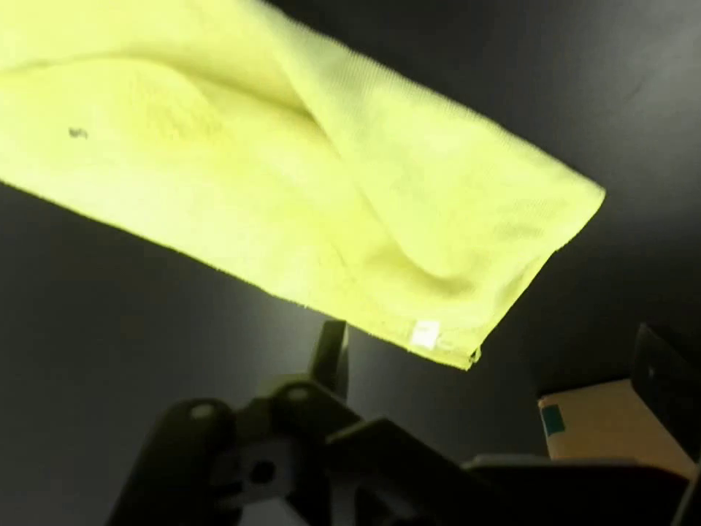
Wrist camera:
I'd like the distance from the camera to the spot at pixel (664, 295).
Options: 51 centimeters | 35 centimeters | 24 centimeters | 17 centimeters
35 centimeters
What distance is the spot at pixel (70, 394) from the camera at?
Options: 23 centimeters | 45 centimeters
45 centimeters
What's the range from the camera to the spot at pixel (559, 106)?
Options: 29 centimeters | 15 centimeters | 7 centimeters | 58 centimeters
29 centimeters
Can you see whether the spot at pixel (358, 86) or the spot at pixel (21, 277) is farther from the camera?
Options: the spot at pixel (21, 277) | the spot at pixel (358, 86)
the spot at pixel (21, 277)
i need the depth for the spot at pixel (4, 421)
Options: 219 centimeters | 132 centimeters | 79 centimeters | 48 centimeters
48 centimeters
